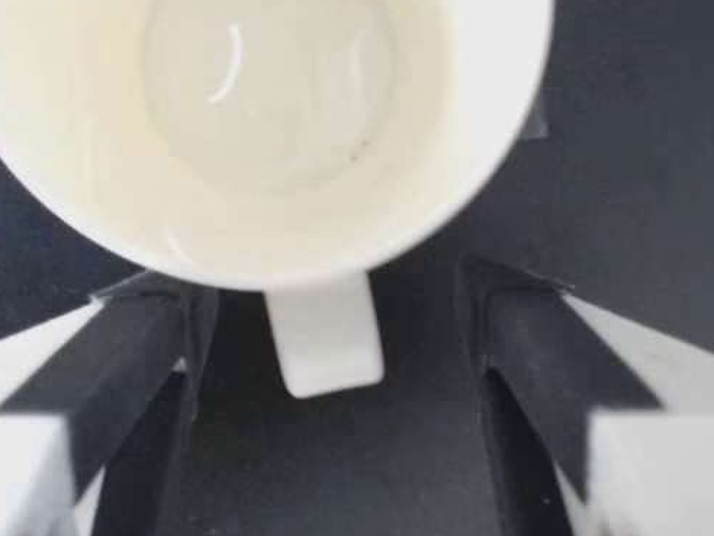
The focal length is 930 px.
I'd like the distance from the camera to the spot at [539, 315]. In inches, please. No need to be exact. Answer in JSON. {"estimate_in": 4}
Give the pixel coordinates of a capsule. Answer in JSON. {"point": null}
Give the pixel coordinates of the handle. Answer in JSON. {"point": [324, 339]}
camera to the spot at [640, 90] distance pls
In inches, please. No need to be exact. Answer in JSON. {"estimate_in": 8}
